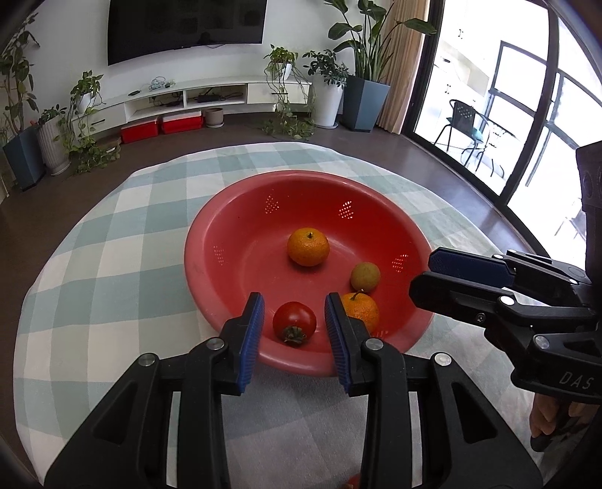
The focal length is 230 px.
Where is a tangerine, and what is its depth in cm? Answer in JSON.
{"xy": [308, 246], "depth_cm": 20.1}
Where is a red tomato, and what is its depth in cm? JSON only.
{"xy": [293, 321], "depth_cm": 14.2}
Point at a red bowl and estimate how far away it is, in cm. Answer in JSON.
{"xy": [235, 252], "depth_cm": 20.0}
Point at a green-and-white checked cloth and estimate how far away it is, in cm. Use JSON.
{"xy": [109, 299], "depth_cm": 15.7}
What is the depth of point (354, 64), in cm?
172.7
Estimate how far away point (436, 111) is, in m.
2.037
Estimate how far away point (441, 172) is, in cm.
174.3
